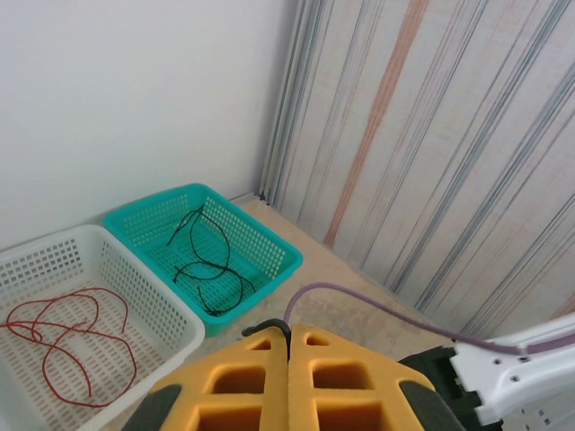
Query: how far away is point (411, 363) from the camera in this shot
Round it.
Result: approx. 36 cm
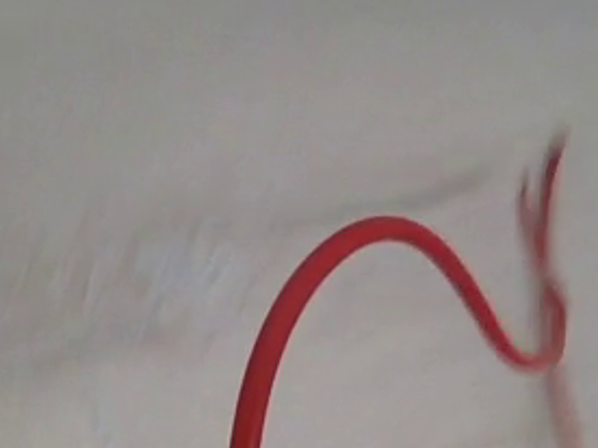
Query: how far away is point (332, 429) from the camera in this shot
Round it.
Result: approx. 25 cm
